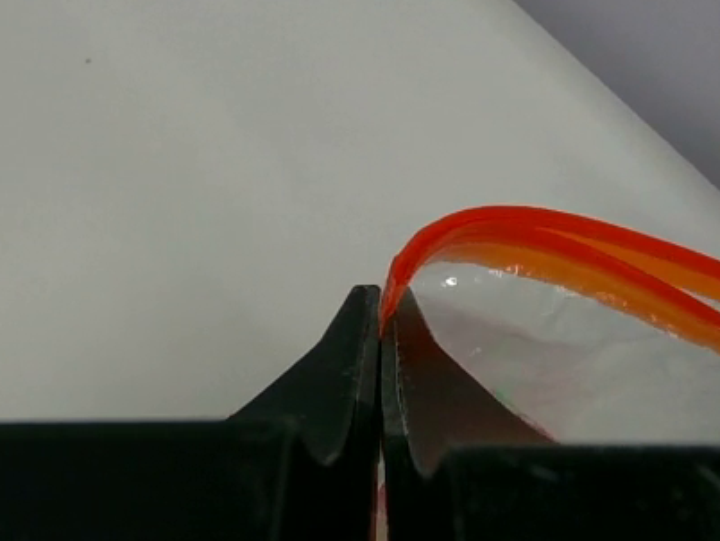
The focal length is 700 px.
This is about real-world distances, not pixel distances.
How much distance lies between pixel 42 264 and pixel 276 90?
222 mm

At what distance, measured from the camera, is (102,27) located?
50.0 cm

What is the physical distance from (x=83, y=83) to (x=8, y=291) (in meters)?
0.16

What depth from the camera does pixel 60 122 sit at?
1.448 feet

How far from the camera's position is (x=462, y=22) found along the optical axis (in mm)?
674

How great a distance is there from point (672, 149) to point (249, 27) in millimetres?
429

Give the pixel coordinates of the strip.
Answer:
(600, 258)

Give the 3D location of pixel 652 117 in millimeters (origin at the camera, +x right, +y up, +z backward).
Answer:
(309, 162, -719)

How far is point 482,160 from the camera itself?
1.863 ft

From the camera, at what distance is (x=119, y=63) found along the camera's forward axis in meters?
0.49

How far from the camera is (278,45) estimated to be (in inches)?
21.89

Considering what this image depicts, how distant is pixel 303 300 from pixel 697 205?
418 mm

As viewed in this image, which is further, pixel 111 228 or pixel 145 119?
pixel 145 119

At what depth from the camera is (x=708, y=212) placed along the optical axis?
2.114ft

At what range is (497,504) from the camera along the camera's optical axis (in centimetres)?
3.3

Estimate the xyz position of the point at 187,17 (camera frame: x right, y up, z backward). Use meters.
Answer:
(-0.136, 0.199, -0.537)

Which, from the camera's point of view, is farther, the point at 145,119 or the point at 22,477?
the point at 145,119

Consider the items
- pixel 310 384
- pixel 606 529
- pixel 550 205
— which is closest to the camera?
pixel 606 529
